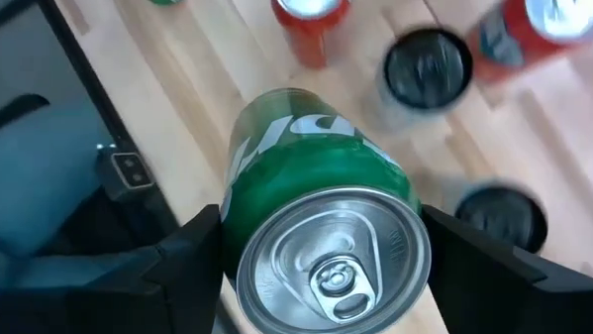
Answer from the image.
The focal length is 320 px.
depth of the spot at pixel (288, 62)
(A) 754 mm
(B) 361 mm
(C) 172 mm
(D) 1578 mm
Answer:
(B)
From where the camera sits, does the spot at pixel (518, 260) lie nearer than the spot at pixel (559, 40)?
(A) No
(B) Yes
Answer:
(B)
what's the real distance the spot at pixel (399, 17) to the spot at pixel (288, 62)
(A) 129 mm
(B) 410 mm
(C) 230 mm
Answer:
(A)
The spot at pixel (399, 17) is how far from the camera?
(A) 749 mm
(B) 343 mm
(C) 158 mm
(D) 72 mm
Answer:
(B)
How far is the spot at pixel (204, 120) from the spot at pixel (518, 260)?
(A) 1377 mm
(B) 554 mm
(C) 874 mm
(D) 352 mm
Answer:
(D)
